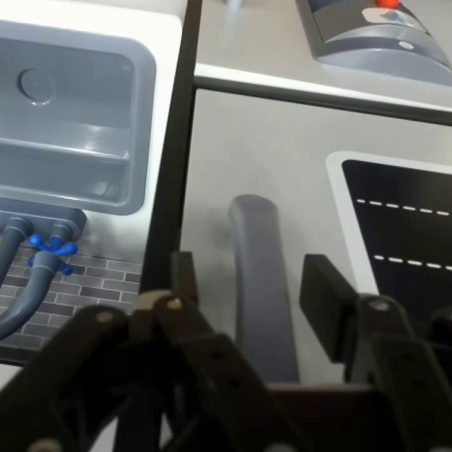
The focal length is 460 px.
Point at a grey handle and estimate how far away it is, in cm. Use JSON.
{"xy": [265, 336], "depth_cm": 13.7}
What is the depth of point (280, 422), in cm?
7.6
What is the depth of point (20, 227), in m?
0.475
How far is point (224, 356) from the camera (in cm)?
9.6
